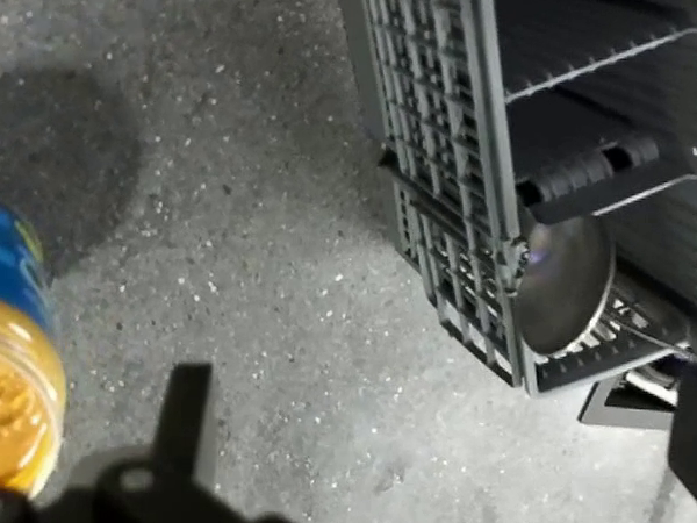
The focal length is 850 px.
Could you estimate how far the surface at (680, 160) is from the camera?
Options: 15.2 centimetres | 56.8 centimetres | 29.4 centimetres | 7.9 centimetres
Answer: 29.4 centimetres
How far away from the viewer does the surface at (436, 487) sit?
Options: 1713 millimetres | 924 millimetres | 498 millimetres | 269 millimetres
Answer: 498 millimetres
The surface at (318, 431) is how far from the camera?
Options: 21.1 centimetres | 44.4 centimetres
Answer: 44.4 centimetres
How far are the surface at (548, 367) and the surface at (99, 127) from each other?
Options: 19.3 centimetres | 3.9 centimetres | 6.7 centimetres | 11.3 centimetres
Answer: 19.3 centimetres
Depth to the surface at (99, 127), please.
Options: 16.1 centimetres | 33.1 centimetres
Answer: 33.1 centimetres
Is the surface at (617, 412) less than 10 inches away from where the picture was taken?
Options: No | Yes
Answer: No
